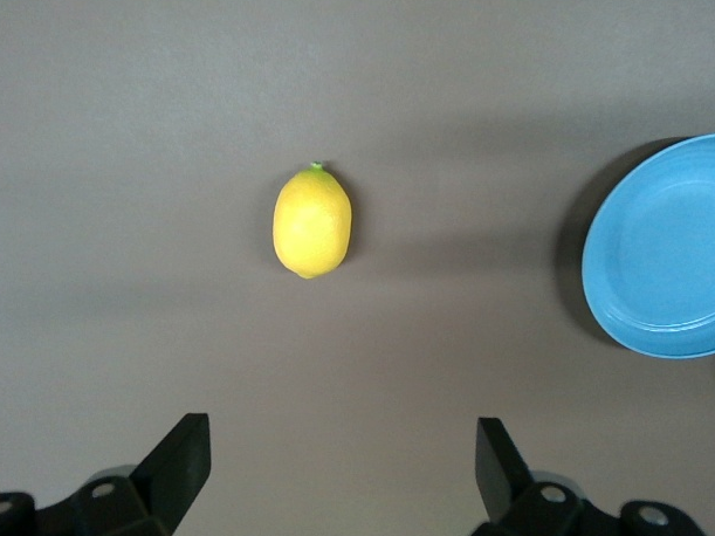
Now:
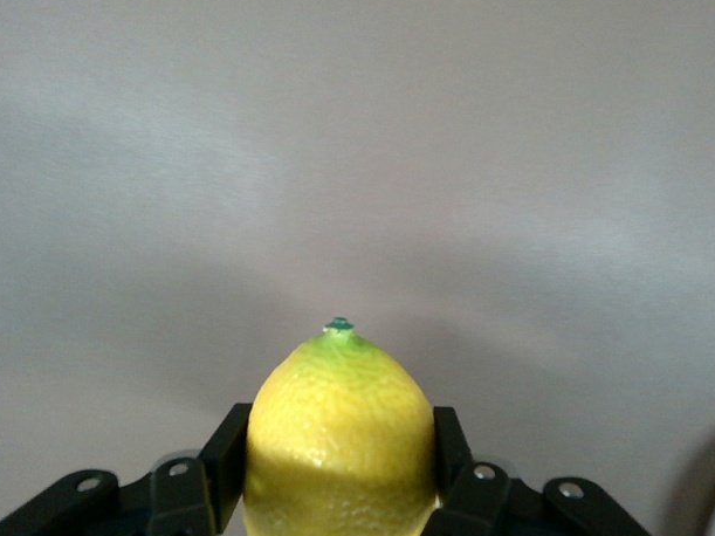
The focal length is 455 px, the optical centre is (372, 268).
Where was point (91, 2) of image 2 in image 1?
out of view
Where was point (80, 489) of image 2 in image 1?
on the gripper
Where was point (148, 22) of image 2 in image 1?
out of view
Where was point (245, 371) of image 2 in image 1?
[504, 115]
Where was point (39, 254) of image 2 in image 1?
[347, 82]
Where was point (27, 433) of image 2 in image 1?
[374, 209]
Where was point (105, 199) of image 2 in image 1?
[379, 24]
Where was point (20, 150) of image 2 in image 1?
[314, 11]
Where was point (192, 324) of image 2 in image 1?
[460, 94]
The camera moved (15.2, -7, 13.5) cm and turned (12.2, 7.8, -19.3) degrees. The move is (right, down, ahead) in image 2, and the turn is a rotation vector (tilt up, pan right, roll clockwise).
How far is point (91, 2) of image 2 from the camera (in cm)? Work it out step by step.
In image 1: out of view, so can't triangulate
Estimated depth ≈ 23.4 cm
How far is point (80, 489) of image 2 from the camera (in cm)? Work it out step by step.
In image 1: it moves with the camera, so can't triangulate
Estimated depth ≈ 10.2 cm
